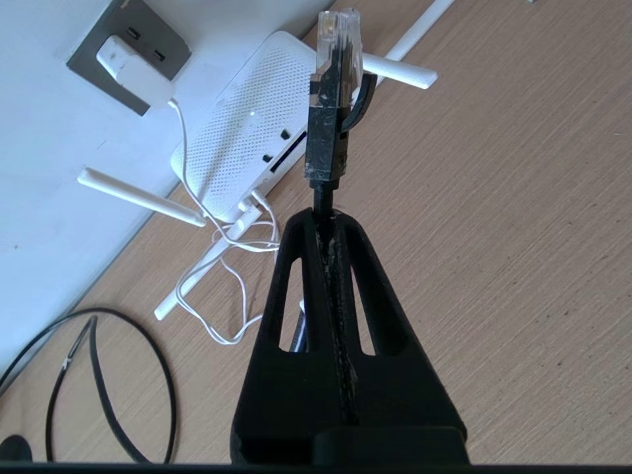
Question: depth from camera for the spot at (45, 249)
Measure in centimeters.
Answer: Approximately 44.6 centimeters.

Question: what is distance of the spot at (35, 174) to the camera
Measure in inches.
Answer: Close to 15.2 inches.

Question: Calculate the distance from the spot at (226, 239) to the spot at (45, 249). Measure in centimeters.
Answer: They're about 20.0 centimeters apart.

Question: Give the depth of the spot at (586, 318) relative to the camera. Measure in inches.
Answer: I'd estimate 12.6 inches.

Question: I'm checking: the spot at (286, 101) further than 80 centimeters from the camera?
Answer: No

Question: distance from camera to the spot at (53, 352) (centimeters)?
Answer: That's 53.1 centimeters.

